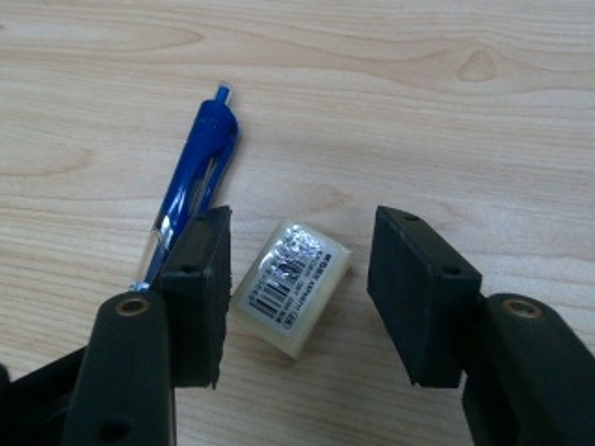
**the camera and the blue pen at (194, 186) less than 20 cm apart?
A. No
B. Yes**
B.

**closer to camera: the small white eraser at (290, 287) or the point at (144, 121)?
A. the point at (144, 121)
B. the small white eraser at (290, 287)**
B.

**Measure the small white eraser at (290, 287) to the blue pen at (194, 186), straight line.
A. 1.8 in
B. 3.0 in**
A.

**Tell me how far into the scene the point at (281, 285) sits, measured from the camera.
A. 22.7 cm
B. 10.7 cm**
B.

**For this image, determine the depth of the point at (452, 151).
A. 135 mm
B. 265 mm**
A.

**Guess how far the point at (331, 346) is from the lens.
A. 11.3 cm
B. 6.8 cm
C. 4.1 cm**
A.

